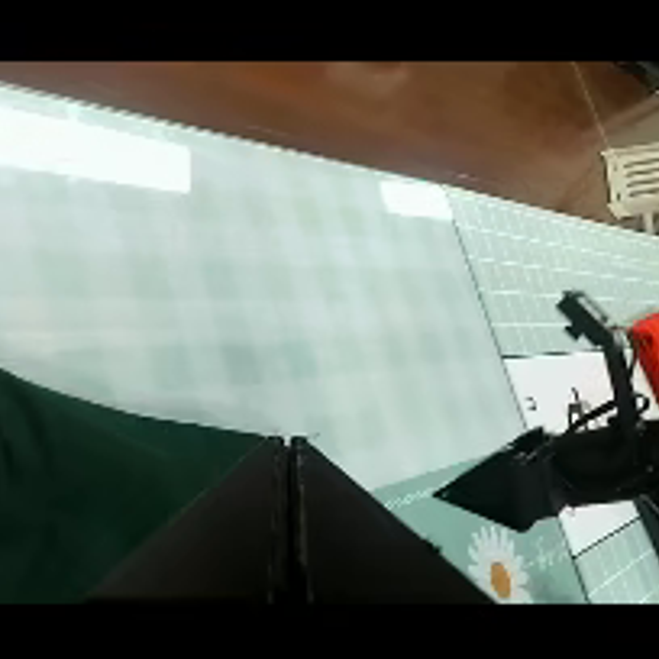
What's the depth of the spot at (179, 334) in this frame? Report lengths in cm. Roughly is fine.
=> around 62 cm
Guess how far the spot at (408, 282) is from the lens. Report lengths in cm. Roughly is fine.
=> around 92 cm
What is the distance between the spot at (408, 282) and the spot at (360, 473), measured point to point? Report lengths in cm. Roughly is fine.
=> around 28 cm
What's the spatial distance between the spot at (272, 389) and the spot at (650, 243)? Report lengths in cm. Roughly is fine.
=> around 130 cm
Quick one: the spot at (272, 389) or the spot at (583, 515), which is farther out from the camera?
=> the spot at (583, 515)
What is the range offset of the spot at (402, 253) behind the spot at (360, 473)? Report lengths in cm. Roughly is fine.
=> around 21 cm
